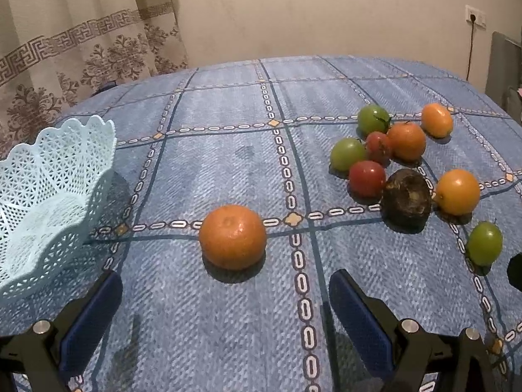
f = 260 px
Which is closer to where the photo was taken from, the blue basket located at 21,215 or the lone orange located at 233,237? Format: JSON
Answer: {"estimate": "lone orange"}
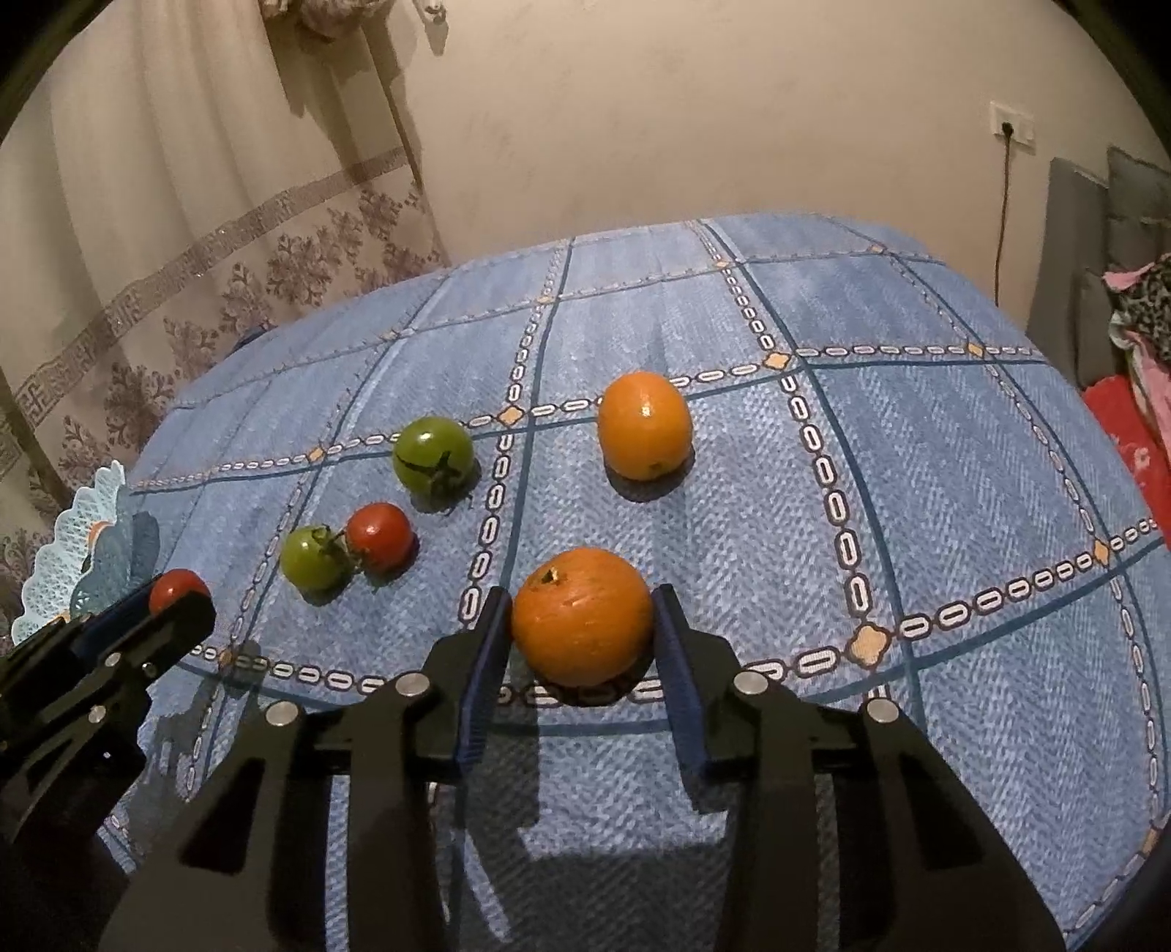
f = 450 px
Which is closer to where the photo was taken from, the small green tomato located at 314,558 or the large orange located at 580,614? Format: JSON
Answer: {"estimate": "large orange"}
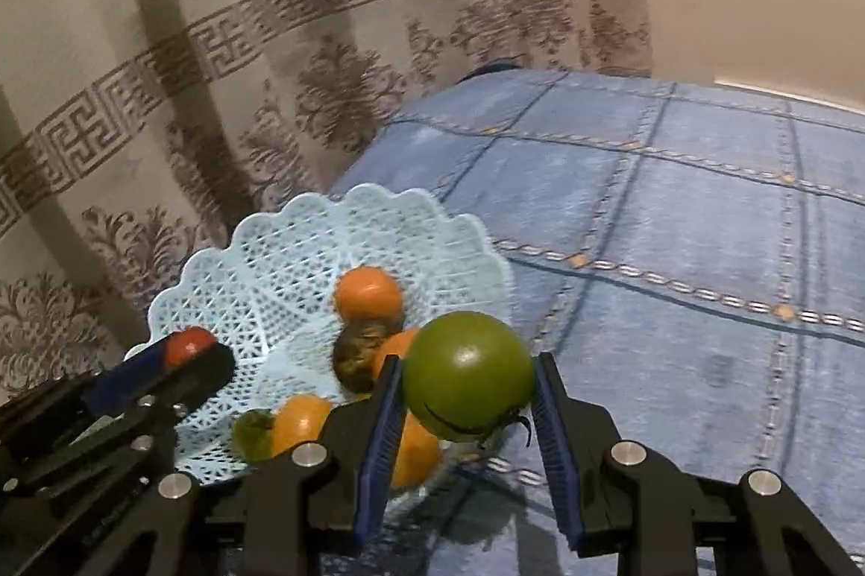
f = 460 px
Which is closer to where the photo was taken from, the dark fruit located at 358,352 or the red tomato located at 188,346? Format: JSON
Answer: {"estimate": "red tomato"}
